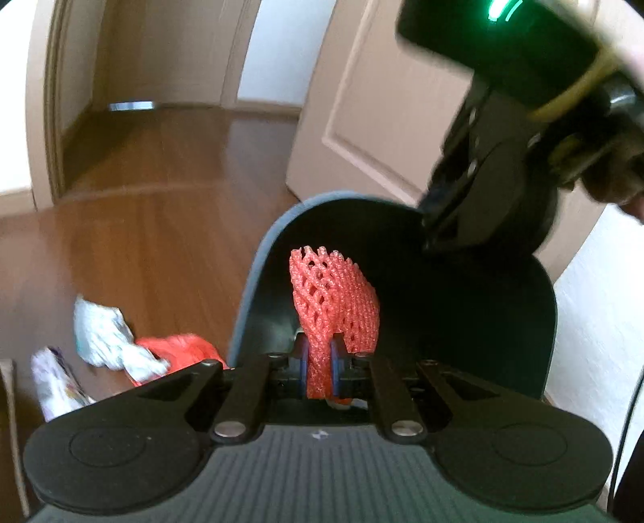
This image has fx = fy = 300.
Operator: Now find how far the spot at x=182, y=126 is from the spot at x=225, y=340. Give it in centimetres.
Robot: about 116.8 centimetres
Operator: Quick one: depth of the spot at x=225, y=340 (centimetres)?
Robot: about 48.3 centimetres
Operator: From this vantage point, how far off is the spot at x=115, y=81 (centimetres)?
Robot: about 116.7 centimetres
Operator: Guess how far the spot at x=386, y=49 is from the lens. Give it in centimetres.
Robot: about 54.5 centimetres
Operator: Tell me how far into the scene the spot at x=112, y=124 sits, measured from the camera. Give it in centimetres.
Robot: about 105.2 centimetres
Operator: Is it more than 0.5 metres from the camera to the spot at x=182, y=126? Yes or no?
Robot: yes
